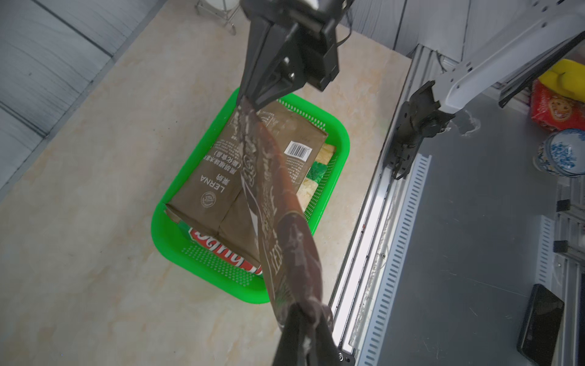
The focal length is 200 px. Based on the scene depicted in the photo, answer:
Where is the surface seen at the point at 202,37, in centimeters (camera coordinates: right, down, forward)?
(-25.9, -38.9, 54.8)

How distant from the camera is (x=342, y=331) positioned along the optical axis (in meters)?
0.43

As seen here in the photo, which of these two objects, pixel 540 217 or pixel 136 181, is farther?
pixel 540 217

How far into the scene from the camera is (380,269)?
0.47 metres

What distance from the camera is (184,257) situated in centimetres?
34.2

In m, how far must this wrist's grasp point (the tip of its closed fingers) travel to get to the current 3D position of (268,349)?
0.40

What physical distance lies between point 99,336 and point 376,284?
55.7 centimetres

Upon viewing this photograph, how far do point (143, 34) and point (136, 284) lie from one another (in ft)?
1.87

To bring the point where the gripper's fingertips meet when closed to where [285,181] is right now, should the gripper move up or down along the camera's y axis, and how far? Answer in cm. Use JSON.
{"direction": "up", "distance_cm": 5.6}

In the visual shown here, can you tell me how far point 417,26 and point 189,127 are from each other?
706 millimetres

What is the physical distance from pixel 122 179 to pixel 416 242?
682 millimetres

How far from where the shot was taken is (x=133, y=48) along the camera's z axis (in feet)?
1.69

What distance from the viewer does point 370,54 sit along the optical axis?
601mm

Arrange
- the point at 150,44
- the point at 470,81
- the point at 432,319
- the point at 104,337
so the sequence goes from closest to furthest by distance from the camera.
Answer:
1. the point at 470,81
2. the point at 104,337
3. the point at 432,319
4. the point at 150,44

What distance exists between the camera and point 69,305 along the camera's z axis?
387 mm

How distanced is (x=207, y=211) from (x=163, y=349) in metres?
0.28

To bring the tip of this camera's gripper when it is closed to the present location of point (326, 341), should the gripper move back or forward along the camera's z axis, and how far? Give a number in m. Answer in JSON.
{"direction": "back", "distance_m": 0.028}

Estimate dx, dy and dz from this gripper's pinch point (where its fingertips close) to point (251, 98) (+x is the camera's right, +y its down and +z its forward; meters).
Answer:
(-0.048, -0.139, 0.111)

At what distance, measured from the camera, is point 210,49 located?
54.2 centimetres

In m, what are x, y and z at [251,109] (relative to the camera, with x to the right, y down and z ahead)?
(-0.045, -0.072, 0.192)

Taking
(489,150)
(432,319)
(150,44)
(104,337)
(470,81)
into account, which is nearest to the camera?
(470,81)

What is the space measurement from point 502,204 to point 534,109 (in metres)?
0.32

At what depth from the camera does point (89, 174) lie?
0.44 meters

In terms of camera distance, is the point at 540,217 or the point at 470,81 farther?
the point at 540,217

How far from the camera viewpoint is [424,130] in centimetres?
44.8

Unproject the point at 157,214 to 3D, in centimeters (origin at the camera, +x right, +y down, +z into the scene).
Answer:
(-24.6, 3.7, 35.4)

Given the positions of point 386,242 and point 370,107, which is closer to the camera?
point 386,242
